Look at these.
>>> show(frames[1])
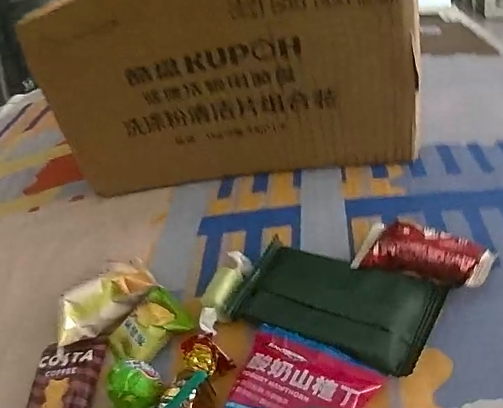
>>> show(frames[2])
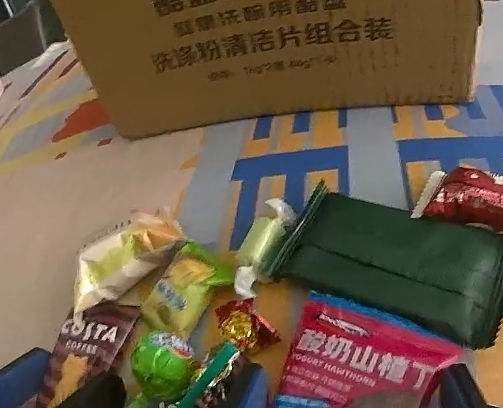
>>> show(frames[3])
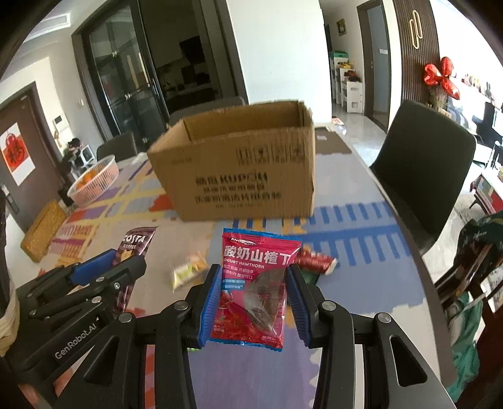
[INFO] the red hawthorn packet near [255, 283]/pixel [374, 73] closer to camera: the red hawthorn packet near [255, 283]
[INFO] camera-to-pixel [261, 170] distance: 241 millimetres
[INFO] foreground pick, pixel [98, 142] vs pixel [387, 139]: pixel [387, 139]
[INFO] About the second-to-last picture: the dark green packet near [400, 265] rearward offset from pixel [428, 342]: 20 millimetres
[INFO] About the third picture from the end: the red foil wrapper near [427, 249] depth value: 178 millimetres
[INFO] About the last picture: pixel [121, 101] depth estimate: 1290 millimetres
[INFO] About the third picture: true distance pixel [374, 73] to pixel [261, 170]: 3583 millimetres
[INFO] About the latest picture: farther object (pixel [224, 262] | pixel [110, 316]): pixel [224, 262]
